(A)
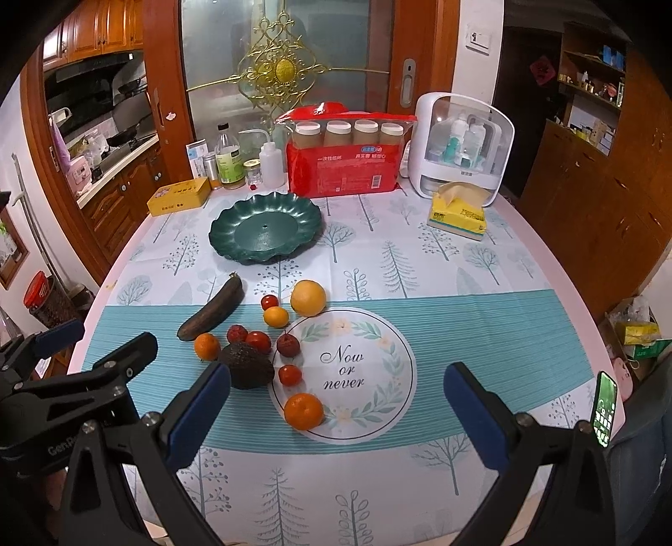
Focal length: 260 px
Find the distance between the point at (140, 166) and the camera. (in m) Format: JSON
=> {"answer_m": 1.218}
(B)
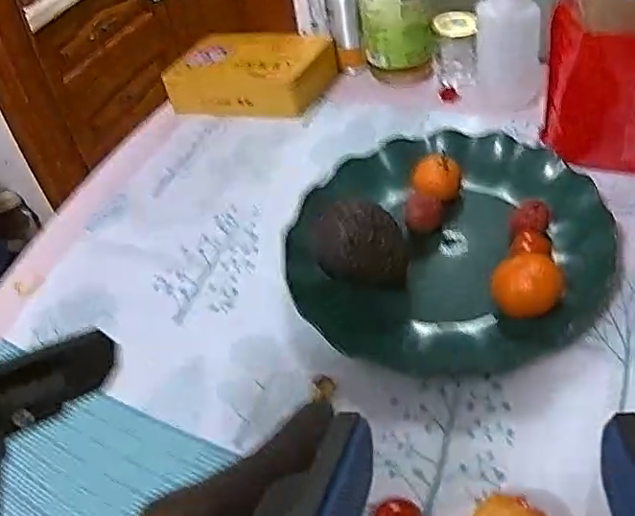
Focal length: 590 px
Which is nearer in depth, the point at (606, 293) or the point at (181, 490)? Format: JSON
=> {"answer": "point at (181, 490)"}
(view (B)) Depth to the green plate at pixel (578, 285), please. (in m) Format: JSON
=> {"answer_m": 0.355}
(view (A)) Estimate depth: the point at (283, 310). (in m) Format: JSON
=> {"answer_m": 0.357}
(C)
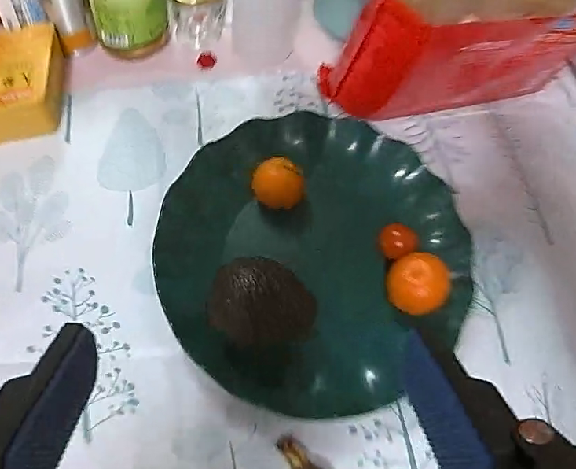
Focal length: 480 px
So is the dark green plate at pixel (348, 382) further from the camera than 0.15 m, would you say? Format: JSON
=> {"answer": true}
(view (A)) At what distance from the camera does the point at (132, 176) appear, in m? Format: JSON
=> {"answer_m": 1.164}
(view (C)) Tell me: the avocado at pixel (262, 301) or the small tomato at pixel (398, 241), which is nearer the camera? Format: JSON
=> {"answer": "avocado"}
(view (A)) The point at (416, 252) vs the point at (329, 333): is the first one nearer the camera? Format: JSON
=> {"answer": false}
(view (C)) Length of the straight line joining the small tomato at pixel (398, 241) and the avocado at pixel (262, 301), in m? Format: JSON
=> {"answer_m": 0.118}
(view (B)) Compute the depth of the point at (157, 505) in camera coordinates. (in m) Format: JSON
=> {"answer_m": 0.309}
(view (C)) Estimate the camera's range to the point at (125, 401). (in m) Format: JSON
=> {"answer_m": 0.304}
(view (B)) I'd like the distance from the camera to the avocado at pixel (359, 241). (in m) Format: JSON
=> {"answer_m": 0.382}
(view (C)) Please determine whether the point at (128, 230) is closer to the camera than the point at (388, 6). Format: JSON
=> {"answer": false}
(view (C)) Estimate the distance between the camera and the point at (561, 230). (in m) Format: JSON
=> {"answer_m": 0.406}
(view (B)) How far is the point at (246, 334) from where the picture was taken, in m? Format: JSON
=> {"answer_m": 0.415}
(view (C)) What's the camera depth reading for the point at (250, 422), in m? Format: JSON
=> {"answer_m": 0.311}
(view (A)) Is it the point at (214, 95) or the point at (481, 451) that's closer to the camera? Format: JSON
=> {"answer": "point at (481, 451)"}
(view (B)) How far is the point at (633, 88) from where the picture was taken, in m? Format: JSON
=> {"answer_m": 0.368}
